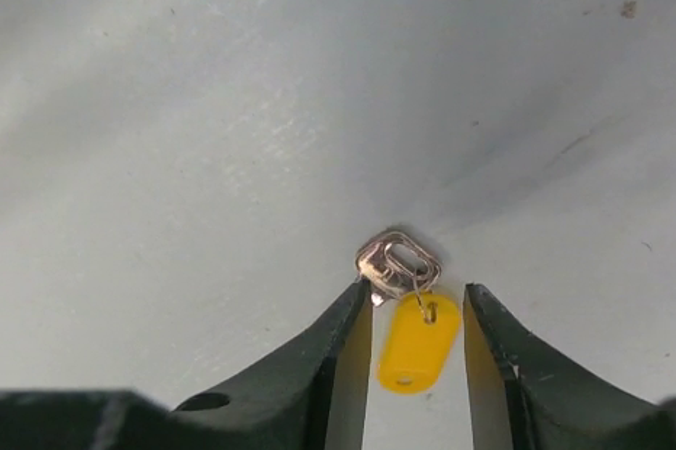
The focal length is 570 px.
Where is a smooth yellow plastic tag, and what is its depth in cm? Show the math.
Location: (417, 349)
Edge pixels: (389, 333), (447, 353)
Span in the image = √((447 − 389)² + (353 − 333)²) = 61 px
Real span ≈ 2.1 cm
Distance from the camera = focal length × real span ÷ span in the image = 570 × 2.1 ÷ 61 = 19.6 cm
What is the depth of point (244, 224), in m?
0.167
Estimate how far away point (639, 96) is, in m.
0.151
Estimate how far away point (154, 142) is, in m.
0.151
